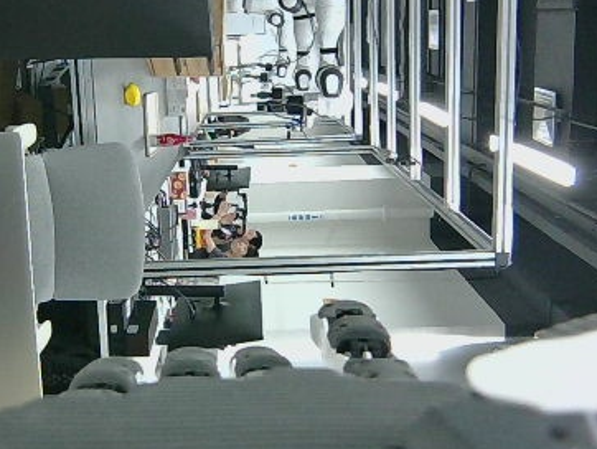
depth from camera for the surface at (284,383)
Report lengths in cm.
10.5cm
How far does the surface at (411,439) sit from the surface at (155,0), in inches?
25.9in
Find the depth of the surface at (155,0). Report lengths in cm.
68.6cm
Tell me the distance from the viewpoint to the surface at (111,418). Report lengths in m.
0.096m
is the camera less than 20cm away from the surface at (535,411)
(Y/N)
Y
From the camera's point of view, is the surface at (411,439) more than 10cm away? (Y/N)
N
